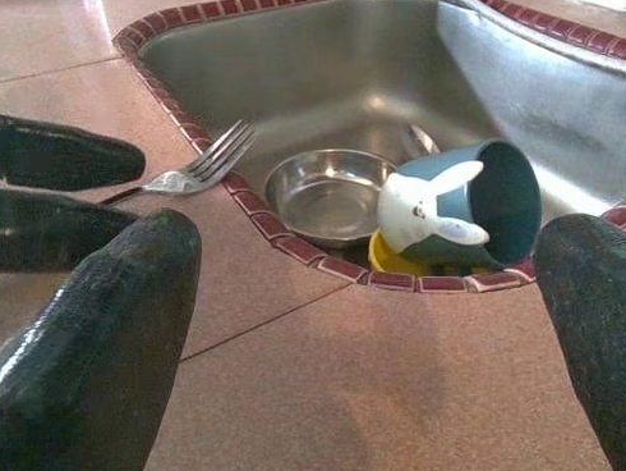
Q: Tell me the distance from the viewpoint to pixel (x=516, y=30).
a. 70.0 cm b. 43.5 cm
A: b. 43.5 cm
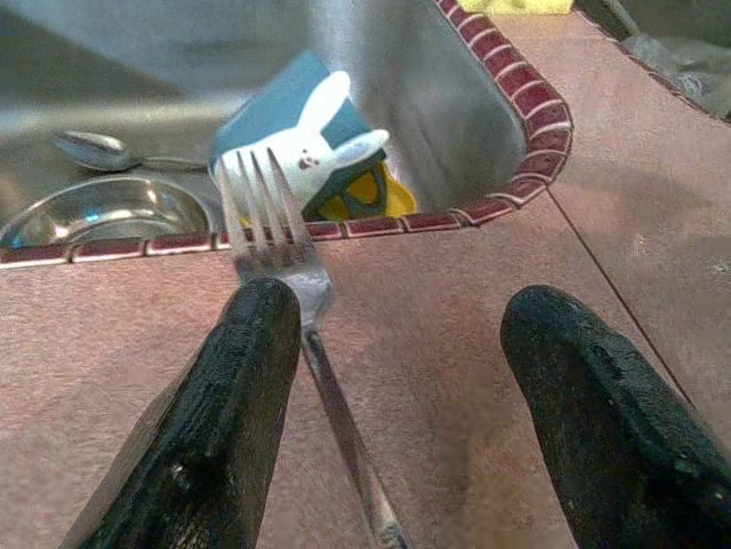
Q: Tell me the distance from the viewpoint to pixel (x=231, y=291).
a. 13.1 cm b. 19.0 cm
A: a. 13.1 cm
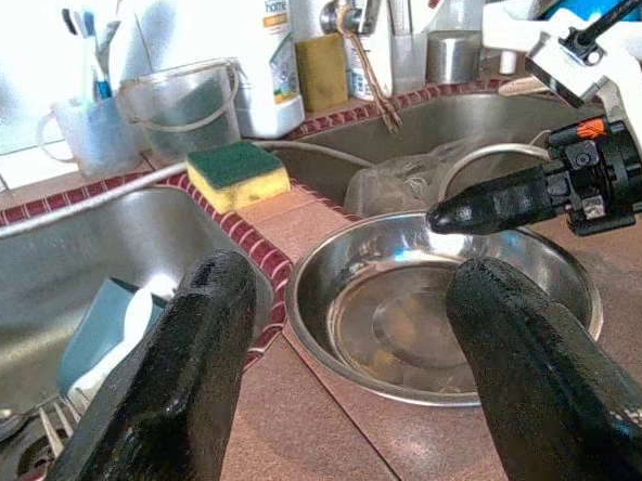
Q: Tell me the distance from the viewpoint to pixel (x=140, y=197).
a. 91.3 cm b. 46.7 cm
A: b. 46.7 cm
